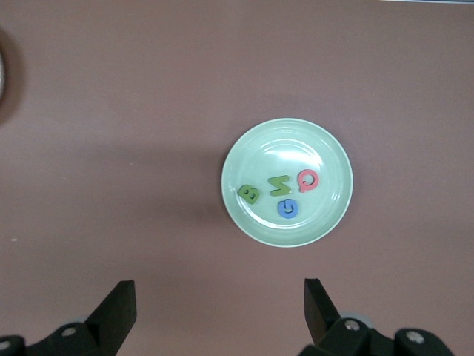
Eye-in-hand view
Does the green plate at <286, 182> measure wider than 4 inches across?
yes
